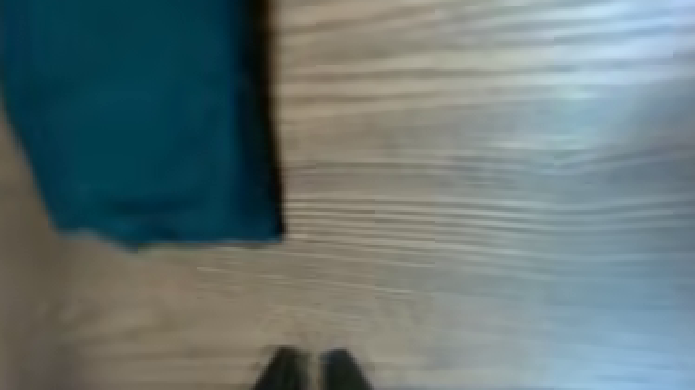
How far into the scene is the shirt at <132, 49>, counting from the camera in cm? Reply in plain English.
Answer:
27.3 cm, roughly.
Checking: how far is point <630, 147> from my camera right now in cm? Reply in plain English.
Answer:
Roughly 21.1 cm from the viewpoint.
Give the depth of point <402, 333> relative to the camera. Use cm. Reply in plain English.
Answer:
The depth is 28.2 cm.
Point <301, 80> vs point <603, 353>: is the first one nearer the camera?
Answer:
Nope
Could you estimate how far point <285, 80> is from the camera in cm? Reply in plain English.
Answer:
27.7 cm or so.
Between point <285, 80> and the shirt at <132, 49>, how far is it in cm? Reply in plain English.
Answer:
roughly 7.3 cm
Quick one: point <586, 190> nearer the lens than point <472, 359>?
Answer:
Yep
